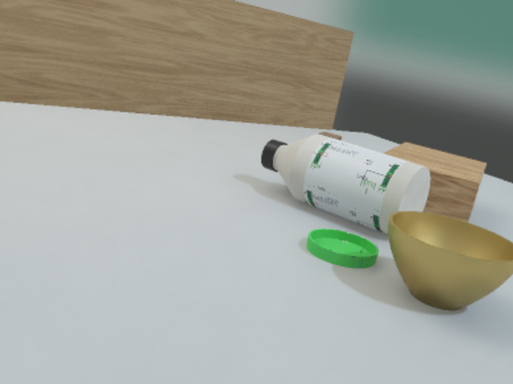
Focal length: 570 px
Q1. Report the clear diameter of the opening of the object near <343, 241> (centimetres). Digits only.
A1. 5.0

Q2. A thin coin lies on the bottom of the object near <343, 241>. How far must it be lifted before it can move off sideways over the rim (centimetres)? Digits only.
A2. 0.7

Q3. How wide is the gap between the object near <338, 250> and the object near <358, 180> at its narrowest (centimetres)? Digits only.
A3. 3.6

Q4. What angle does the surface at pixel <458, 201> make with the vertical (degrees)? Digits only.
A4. 0

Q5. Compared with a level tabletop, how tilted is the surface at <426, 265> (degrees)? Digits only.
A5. 67

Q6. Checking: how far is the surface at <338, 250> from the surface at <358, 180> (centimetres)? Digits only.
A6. 7.9

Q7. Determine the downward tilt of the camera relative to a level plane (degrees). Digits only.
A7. 15

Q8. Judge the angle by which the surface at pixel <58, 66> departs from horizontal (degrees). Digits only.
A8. 90

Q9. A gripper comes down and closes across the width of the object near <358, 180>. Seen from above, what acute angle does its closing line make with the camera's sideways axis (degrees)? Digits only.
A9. 56

